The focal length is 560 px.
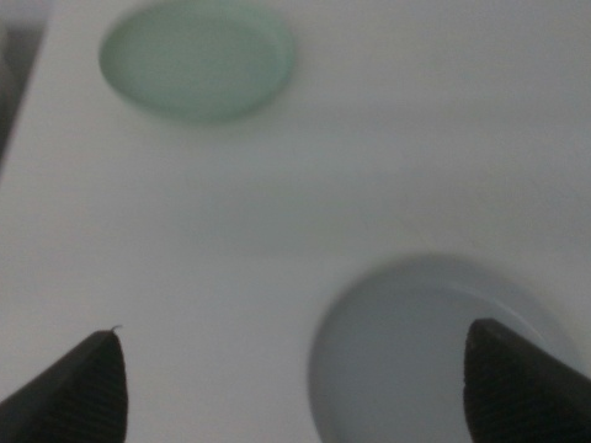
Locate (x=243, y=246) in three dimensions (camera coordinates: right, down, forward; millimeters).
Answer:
(-41, 20, 433)

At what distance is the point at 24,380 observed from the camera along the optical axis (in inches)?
14.46

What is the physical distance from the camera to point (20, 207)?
17.51 inches

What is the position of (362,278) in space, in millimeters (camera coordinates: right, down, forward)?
(50, 43, 418)

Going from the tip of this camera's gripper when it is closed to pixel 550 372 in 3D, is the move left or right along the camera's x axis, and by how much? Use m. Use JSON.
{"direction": "right", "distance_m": 0.041}

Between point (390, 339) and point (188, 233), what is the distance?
0.569ft

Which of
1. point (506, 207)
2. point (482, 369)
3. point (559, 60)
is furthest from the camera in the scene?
point (559, 60)

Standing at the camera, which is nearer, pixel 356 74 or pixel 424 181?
pixel 424 181

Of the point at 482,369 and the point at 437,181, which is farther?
the point at 437,181

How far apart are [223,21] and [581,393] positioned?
1.861 feet

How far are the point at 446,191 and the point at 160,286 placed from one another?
24.5cm

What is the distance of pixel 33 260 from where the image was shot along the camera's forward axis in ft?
1.37

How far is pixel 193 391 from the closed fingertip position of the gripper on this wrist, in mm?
270

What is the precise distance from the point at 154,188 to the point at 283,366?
7.32 inches

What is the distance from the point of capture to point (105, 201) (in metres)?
0.45

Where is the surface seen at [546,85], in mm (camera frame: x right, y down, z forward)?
(244, -133, 556)

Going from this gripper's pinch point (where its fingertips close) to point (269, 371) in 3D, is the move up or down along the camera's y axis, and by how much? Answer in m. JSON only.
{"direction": "down", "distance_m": 0.070}

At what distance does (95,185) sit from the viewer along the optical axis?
46.1 cm

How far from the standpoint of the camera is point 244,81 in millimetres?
538

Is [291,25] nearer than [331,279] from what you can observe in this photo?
No

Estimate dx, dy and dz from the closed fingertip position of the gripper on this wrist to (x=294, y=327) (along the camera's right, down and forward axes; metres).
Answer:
(-0.001, 0.044, 0.276)

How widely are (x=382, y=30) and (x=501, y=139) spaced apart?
180 mm

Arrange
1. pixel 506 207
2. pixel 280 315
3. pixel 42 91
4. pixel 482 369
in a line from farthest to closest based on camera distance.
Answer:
pixel 42 91
pixel 506 207
pixel 280 315
pixel 482 369

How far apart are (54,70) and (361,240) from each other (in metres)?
0.34

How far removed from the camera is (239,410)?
0.36 metres

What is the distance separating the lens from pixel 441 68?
0.56 metres

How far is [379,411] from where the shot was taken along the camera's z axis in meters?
0.36
